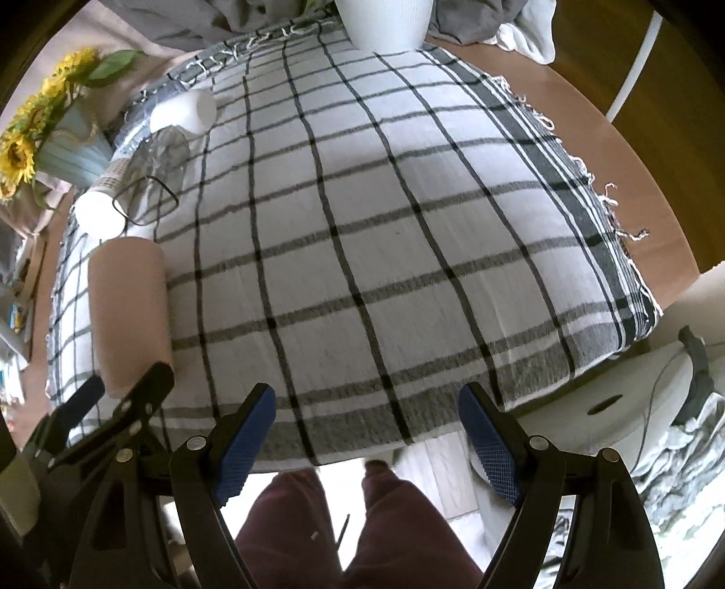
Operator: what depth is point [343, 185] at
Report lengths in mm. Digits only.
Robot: 202
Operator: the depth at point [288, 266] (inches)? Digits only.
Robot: 7.4
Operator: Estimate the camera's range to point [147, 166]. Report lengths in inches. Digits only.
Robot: 9.2
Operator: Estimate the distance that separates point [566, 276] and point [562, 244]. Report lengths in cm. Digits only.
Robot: 2.6
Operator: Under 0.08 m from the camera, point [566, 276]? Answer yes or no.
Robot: No.
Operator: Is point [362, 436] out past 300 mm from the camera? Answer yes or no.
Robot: No.
